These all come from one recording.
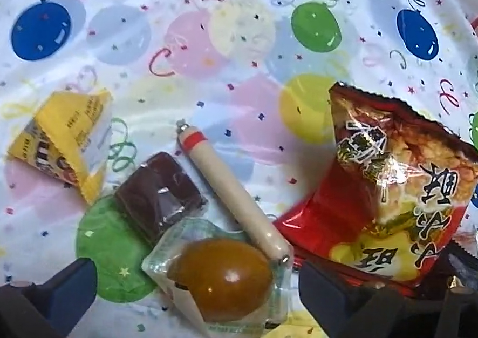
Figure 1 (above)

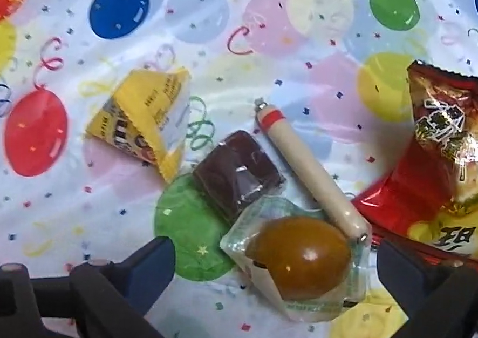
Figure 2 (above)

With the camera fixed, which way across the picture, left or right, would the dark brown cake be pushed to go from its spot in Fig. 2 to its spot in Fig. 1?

left

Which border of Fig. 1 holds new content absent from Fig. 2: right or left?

right

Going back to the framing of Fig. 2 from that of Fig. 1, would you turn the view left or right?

left

